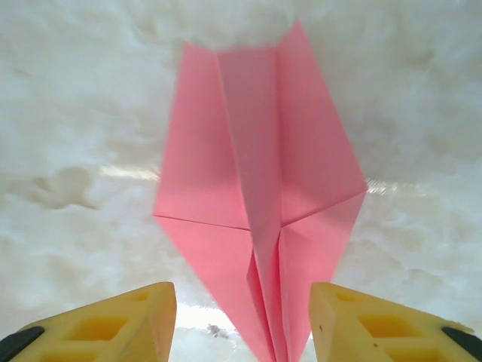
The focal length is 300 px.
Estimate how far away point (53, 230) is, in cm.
18.7
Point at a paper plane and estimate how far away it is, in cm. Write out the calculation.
Location: (256, 173)
Edge pixels: (168, 234), (355, 156)
Apparent span = sqrt((355 - 168)^2 + (234 - 156)^2) = 203 px
Actual span: about 11.8 cm
Distance = focal length * actual span / apparent span = 300 * 11.8 / 203 = 17.4 cm
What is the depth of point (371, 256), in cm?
16.8
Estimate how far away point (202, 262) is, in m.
0.179
